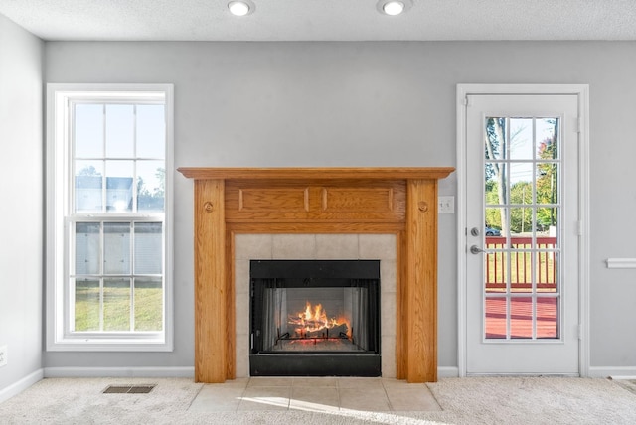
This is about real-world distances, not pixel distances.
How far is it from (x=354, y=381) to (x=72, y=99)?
288cm

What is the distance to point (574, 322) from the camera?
3.19m

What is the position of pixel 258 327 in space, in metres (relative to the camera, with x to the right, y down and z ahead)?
(-0.42, 0.82, 3.16)

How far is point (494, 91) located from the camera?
3191 mm

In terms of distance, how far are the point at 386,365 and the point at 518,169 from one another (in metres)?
1.70

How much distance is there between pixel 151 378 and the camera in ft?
10.3

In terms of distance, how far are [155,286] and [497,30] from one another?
303 cm

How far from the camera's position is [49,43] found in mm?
3203

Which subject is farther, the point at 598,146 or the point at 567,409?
the point at 598,146

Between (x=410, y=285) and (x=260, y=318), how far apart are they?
108 centimetres

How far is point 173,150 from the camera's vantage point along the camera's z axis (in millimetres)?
3203

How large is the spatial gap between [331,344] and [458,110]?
192 centimetres

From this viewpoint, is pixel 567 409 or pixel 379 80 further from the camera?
pixel 379 80

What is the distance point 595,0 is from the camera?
8.55ft

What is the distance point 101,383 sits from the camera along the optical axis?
3039mm

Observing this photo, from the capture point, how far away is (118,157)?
329cm

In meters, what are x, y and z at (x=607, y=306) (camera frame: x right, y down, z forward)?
(2.09, 0.68, 3.21)

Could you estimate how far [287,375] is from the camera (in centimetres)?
313

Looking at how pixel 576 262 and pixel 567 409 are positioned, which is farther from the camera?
pixel 576 262

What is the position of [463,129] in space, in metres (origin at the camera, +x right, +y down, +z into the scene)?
(1.05, -0.60, 3.19)

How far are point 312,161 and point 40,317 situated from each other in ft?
7.33
